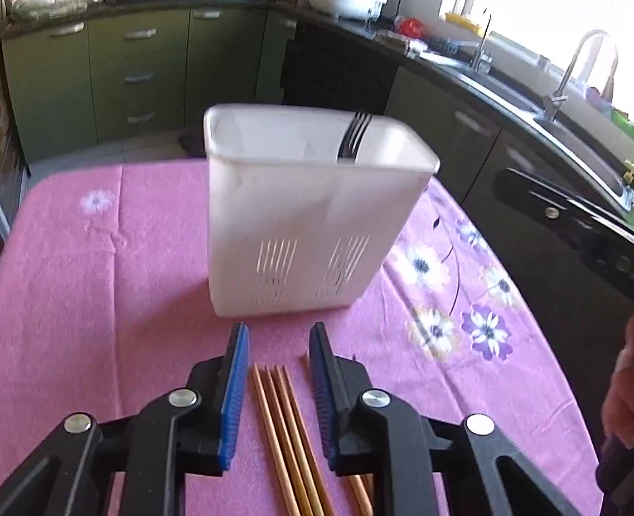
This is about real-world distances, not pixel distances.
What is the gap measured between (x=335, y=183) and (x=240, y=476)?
20.0cm

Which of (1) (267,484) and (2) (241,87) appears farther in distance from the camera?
(2) (241,87)

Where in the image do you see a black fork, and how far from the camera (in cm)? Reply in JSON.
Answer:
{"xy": [353, 138], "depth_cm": 23.3}

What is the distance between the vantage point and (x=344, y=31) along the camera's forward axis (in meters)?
1.055

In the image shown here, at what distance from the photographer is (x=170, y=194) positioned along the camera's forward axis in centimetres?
36.0

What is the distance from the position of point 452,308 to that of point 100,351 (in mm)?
338

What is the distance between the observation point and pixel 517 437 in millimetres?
257

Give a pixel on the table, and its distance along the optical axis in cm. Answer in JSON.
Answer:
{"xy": [68, 286], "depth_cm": 25.0}

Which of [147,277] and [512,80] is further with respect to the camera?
[512,80]

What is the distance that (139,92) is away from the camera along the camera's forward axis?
1.332m

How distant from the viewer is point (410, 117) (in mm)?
992

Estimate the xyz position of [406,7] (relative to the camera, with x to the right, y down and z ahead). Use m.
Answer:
(0.488, -1.226, 1.333)

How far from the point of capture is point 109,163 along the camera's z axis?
56.57 inches

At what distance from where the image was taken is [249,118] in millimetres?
201

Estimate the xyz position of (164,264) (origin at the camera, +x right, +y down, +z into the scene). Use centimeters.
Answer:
(-14.0, 0.7, 29.6)

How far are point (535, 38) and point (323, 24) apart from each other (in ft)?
3.109

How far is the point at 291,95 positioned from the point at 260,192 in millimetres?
1434

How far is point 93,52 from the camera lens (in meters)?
1.044

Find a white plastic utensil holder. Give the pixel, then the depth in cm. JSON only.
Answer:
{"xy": [308, 214], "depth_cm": 20.3}

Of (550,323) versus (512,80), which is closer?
(550,323)
